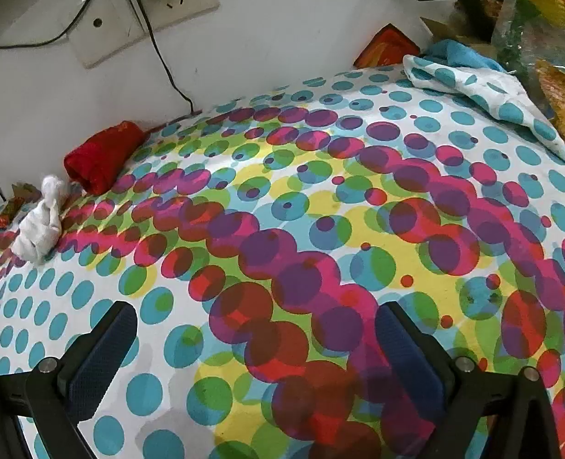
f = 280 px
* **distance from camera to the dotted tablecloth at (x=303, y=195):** 7 inches
